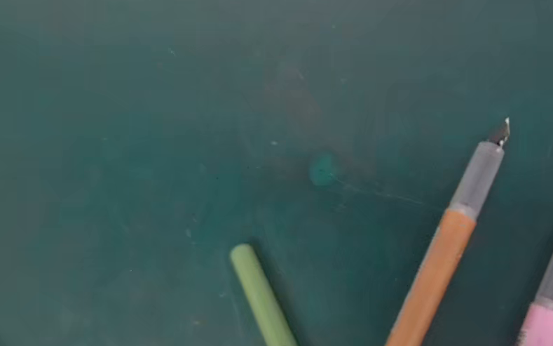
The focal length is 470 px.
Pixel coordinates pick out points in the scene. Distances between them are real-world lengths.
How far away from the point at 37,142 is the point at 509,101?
0.228 m

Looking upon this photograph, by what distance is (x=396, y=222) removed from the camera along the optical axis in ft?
0.661

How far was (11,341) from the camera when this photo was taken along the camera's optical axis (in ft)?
0.685

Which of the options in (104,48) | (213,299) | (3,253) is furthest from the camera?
(104,48)

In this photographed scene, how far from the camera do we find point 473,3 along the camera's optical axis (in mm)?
229

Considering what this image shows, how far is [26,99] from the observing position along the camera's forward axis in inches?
9.89

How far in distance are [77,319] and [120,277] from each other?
0.026 metres

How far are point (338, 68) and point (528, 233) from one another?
0.104 m

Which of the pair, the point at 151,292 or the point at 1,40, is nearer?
the point at 151,292

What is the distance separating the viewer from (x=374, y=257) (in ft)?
0.649

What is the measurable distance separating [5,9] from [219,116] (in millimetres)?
157

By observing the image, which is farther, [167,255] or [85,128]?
[85,128]

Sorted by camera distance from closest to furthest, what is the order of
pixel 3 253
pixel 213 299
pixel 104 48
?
pixel 213 299 < pixel 3 253 < pixel 104 48

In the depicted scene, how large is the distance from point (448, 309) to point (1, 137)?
0.233 meters

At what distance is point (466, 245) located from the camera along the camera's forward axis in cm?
18.7

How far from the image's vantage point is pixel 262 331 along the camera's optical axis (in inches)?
7.39

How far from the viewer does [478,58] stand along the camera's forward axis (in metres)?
0.220

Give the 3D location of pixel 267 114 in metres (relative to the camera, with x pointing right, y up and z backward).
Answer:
(-0.005, 0.026, -0.227)

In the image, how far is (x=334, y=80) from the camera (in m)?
0.227

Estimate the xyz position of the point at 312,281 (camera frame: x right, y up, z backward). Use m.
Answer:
(0.015, -0.042, -0.199)

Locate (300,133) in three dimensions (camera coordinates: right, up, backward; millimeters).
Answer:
(10, 17, -221)

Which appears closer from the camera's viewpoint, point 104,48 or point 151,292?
point 151,292

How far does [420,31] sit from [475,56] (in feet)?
0.087
